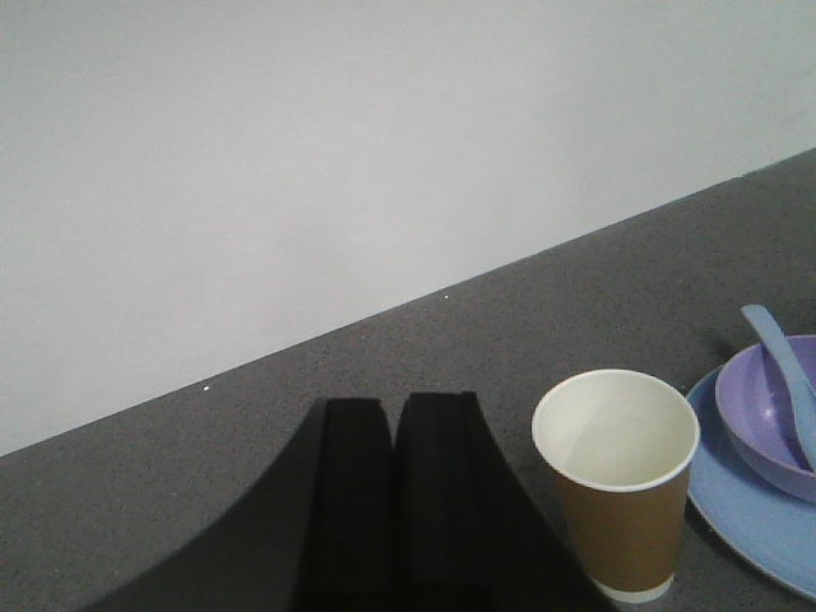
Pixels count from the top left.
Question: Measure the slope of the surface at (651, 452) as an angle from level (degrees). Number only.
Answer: 62

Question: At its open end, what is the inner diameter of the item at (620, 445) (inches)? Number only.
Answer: 3.2

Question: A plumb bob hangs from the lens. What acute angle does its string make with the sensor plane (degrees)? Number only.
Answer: 34

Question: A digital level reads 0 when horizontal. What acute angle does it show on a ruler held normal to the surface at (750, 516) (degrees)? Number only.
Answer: 75

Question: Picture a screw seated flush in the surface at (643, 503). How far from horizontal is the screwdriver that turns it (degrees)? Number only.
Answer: 8

